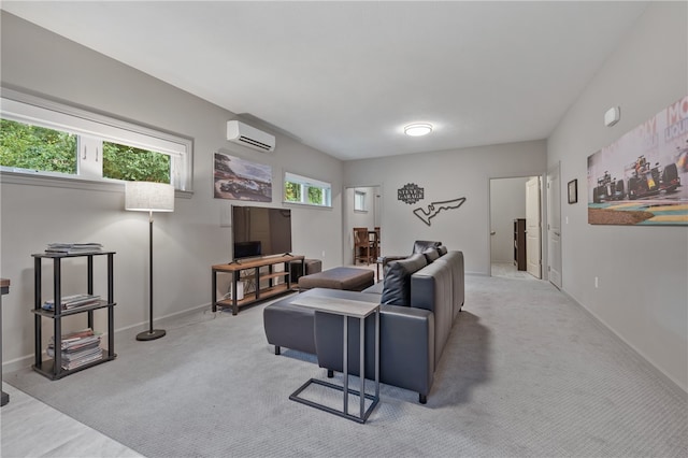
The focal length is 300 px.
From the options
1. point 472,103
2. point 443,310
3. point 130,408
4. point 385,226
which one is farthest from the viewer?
point 385,226

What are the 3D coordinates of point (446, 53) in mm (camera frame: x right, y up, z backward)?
(931, 1593, -2740)

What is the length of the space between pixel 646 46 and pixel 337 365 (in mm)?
3166

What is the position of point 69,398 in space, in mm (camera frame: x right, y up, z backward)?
(-1696, -1045, -1866)

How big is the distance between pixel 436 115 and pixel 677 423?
3807mm

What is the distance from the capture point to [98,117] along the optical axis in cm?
270

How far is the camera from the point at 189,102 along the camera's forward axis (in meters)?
3.56

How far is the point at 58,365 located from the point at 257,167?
3.16m

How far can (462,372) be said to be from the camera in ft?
7.02

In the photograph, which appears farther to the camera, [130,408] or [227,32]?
[227,32]

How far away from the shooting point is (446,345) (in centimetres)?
261

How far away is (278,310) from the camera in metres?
2.42

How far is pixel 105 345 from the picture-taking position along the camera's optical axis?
2.69m

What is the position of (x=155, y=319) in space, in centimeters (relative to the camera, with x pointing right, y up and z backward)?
(-198, -95, -317)

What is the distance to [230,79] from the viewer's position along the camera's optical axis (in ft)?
10.5

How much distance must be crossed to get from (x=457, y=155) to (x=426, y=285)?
499 centimetres

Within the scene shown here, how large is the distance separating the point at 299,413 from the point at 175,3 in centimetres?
280

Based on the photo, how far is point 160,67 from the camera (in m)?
2.95

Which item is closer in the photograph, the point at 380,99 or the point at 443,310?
the point at 443,310

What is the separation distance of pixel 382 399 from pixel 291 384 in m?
0.60

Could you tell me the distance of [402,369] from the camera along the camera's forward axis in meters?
1.79

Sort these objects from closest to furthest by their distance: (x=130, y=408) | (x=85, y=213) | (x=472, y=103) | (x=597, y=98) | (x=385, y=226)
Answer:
(x=130, y=408), (x=85, y=213), (x=597, y=98), (x=472, y=103), (x=385, y=226)

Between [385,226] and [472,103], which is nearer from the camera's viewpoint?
[472,103]
